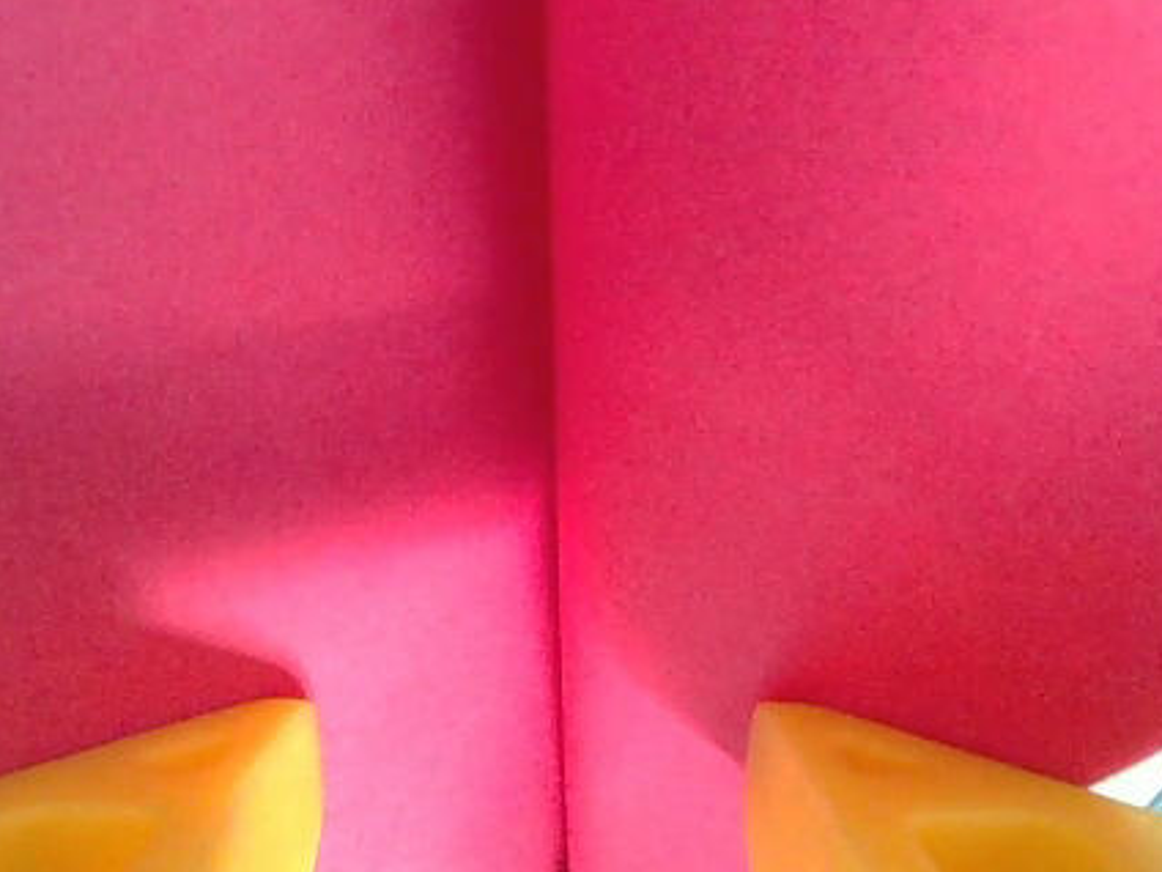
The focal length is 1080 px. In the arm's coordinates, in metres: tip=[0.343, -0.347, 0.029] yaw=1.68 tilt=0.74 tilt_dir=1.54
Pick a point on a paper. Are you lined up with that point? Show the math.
Paper: at (541, 237)
Going straight down, the gripper lands at: (456, 680)
Offset right in the image ≈ 0.015 m
Offset up in the image ≈ 0.039 m
Image right, in the arm's axes = (cos(yaw), sin(yaw)) = (cos(1.68), sin(1.68)) = (-0.109, 0.994)
Image up, in the arm's axes = (-sin(yaw), cos(yaw)) = (-0.994, -0.109)
Move = offset right × image right + offset up × image up = 0.015 × (-0.109, 0.994) + 0.039 × (-0.994, -0.109) = (-0.040, 0.011) m
New position = tip + move = (0.343, -0.347) + (-0.040, 0.011) = (0.303, -0.336) m
Distance to move = √((-0.040)² + 0.011²) = 0.041 m
Lined up (within 0.02 m)? 0.041 ≥ 0.02, so no
